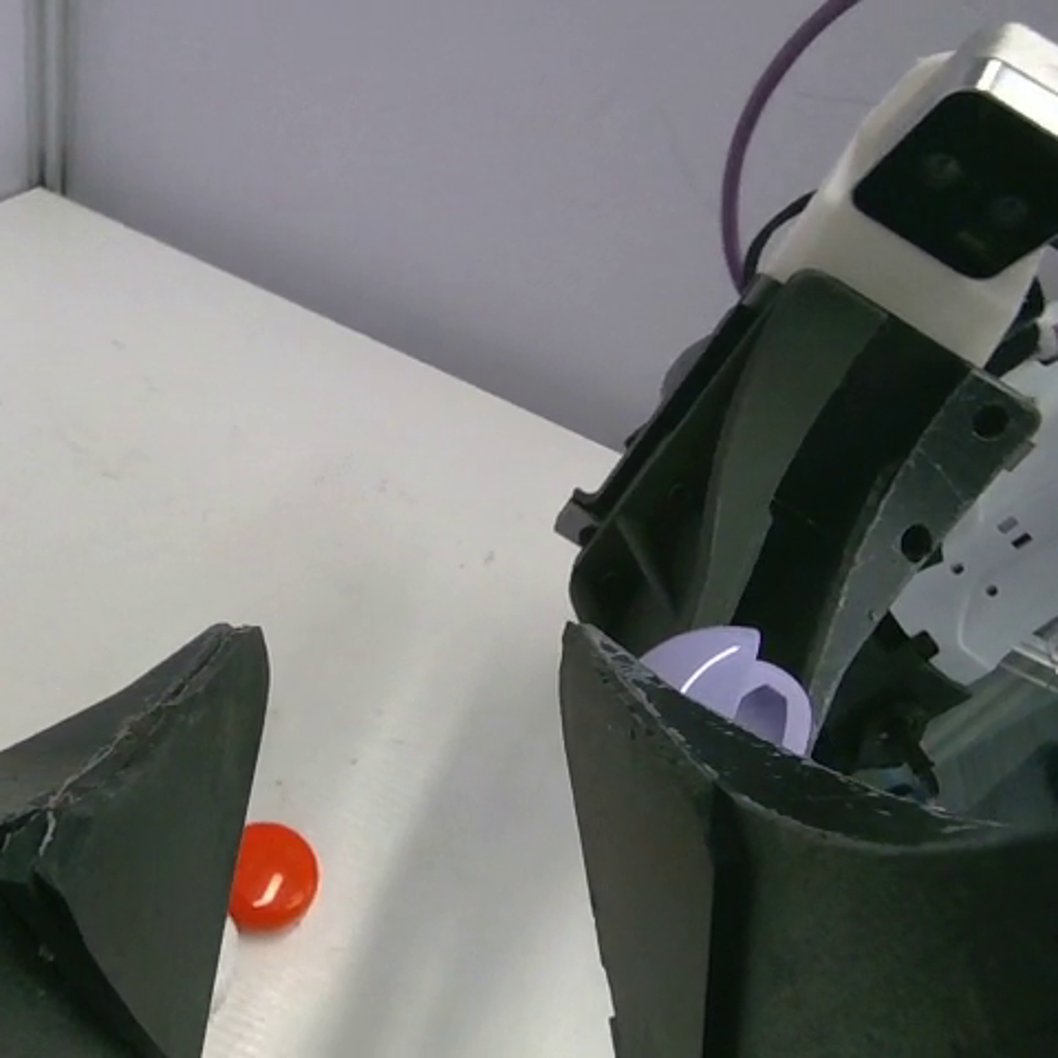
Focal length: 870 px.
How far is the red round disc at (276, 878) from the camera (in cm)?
37.9
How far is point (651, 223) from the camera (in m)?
0.682
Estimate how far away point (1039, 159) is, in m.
0.180
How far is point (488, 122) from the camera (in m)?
0.682
